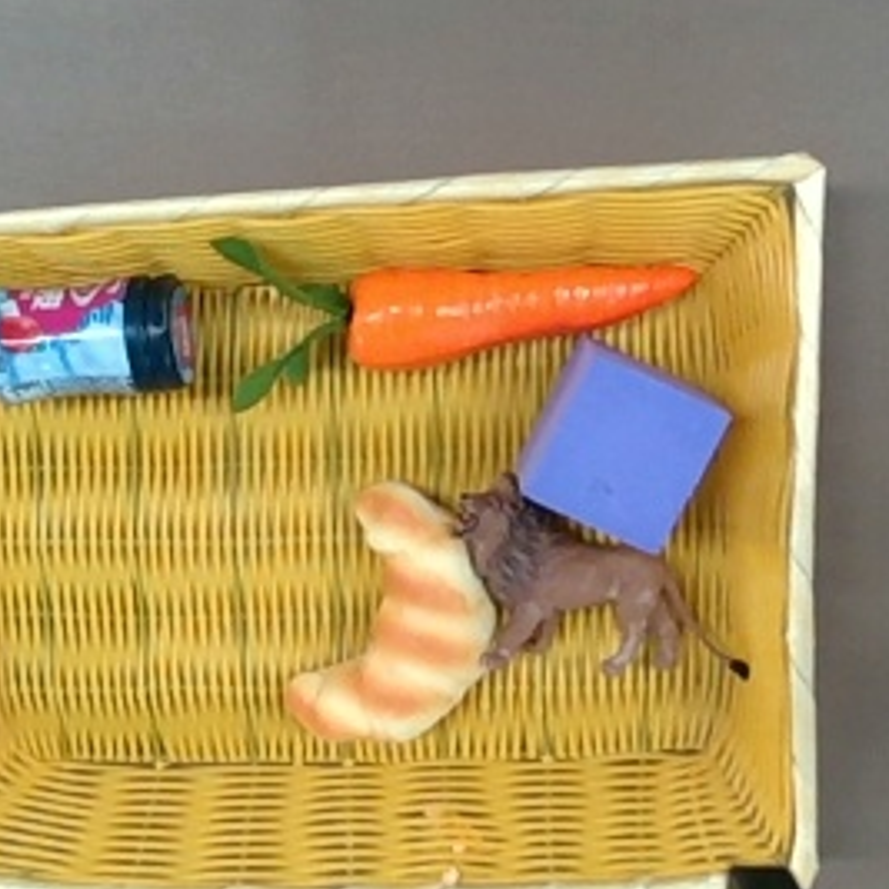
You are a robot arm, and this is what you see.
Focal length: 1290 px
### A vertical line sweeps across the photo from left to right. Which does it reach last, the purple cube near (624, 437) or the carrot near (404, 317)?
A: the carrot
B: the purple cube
B

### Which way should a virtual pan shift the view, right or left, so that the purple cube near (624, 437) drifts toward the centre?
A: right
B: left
A

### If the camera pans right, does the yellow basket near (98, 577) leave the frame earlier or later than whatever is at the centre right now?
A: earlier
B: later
A

